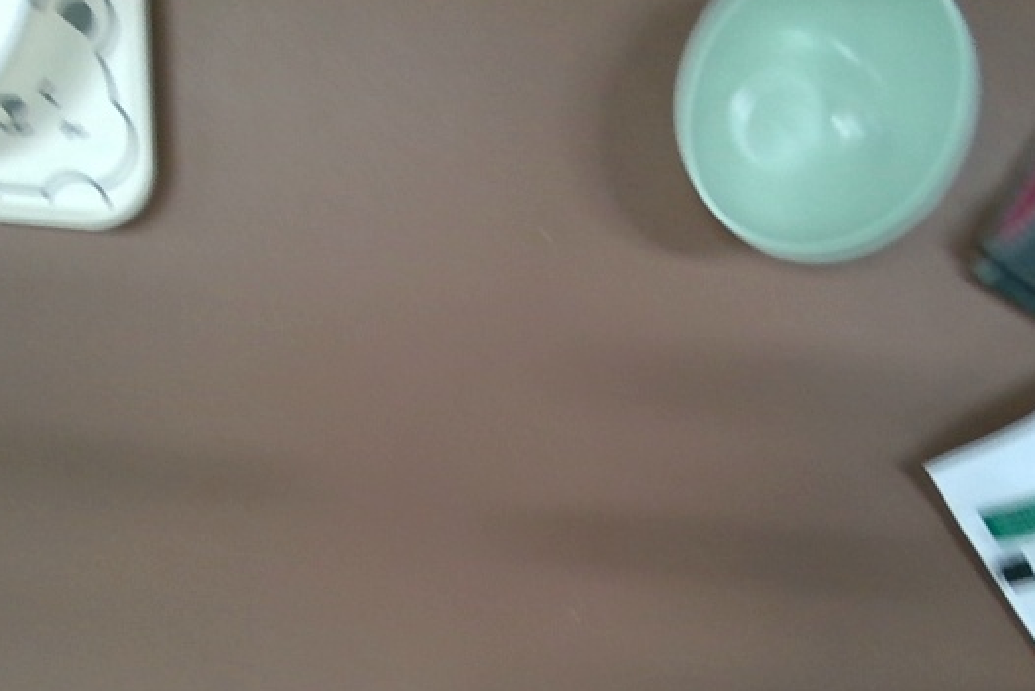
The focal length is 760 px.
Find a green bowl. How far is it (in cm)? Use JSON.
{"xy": [829, 91], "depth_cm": 35.2}
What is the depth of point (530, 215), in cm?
38.3
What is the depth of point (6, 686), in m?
0.47
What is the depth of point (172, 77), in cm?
36.6
